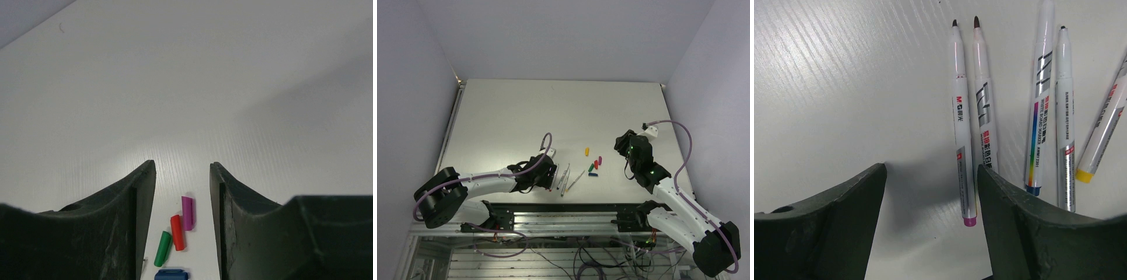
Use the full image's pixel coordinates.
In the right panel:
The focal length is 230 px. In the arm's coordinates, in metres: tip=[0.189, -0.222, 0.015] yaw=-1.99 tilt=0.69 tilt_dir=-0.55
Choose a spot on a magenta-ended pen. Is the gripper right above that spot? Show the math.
Magenta-ended pen: pixel (962, 140)
Going straight down, the gripper lands at: (941, 168)
Offset right in the picture ≈ 0.013 m
Offset up in the picture ≈ 0.020 m
Picture right, in the arm's axes = (cos(yaw), sin(yaw)) = (cos(-1.99), sin(-1.99)) = (-0.407, -0.913)
Picture up, in the arm's axes = (-sin(yaw), cos(yaw)) = (0.913, -0.407)
Move = offset right × picture right + offset up × picture up = 0.013 × (-0.407, -0.913) + 0.020 × (0.913, -0.407) = (0.013, -0.020) m
Goal = tip + move = (0.189, -0.222) + (0.013, -0.020) = (0.202, -0.242) m
Distance to move = √(0.013² + (-0.020)²) = 0.024 m
Lined up (within 0.02 m)? 0.024 ≥ 0.02, so no
